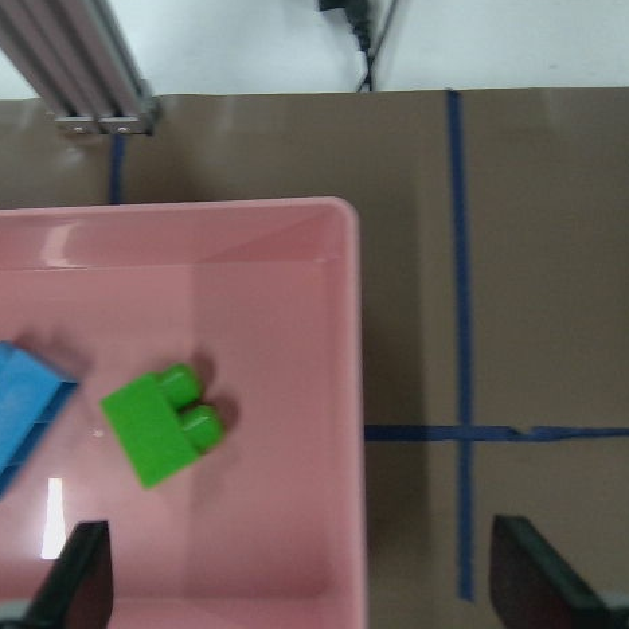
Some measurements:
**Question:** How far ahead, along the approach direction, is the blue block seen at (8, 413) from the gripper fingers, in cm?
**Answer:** 22.9 centimetres.

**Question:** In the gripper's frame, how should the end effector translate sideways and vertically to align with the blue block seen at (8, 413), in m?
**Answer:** 0.165 metres left, then 0.035 metres down.

